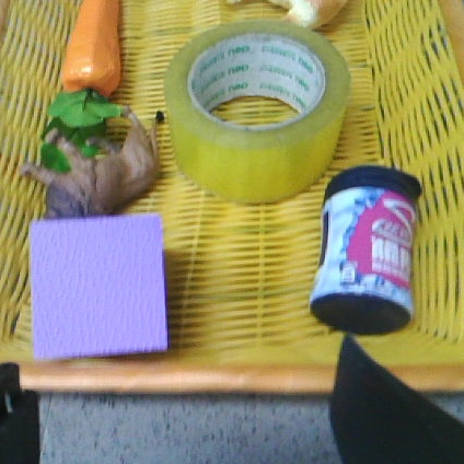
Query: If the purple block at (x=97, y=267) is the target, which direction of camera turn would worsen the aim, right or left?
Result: Right.
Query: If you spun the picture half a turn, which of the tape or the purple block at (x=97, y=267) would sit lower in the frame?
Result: The tape.
